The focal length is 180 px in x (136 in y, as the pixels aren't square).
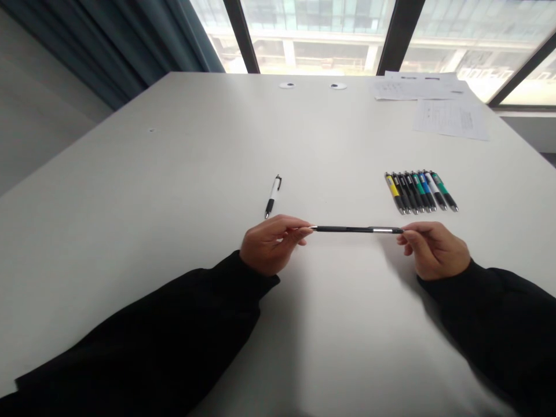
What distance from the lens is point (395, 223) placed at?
0.950 feet

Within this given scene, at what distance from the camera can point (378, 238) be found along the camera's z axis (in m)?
0.290

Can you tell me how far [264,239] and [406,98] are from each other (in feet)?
2.631

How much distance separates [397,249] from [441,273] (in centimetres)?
8.9

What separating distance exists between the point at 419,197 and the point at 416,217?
0.063m

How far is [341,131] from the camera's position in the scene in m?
0.502

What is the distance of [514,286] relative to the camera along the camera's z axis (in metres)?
0.155

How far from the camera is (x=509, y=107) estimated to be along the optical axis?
935 millimetres

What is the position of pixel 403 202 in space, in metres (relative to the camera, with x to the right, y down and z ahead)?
(0.251, -0.017, 0.318)

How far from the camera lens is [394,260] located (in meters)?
0.263

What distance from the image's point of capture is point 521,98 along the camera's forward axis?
38.60 inches

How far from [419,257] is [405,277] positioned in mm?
74

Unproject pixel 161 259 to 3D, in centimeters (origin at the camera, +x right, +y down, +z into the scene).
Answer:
(-22.3, 13.6, 43.5)

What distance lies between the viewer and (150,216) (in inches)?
18.11

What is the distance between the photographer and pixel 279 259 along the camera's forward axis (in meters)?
0.240

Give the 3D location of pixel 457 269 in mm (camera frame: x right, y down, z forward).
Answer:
(214, 99, 172)
